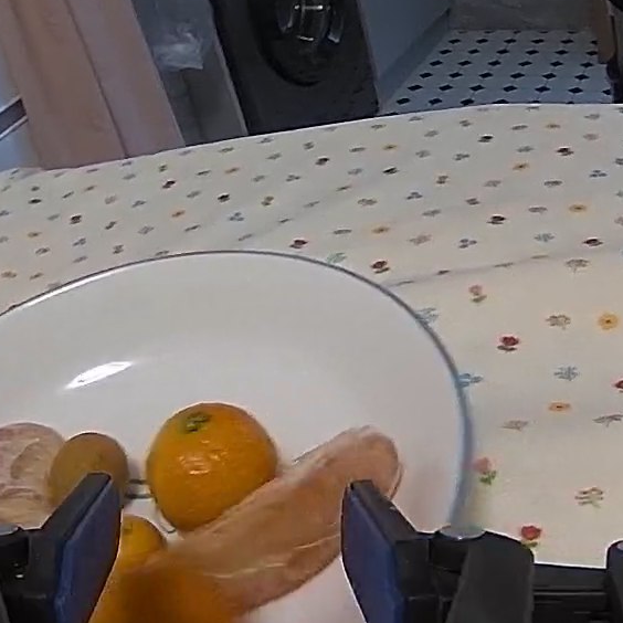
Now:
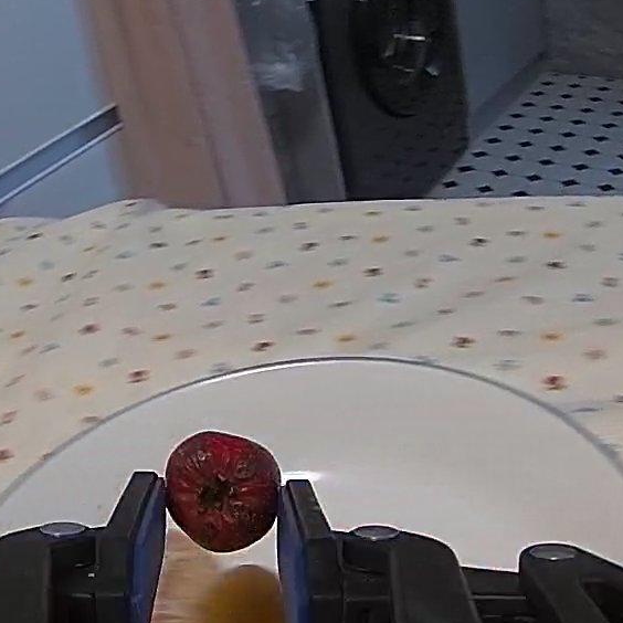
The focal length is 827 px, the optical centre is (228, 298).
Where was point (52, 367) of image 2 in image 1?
out of view
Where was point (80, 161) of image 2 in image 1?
out of view
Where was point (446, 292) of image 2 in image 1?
[288, 205]
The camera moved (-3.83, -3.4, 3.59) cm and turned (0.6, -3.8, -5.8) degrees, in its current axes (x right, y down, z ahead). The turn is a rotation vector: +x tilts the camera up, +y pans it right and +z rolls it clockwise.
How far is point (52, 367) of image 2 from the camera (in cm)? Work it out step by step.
In image 1: out of view, so can't triangulate
Depth by eye: about 37.7 cm
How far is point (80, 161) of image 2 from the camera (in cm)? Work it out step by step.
In image 1: out of view, so can't triangulate
Depth by eye: about 121.4 cm
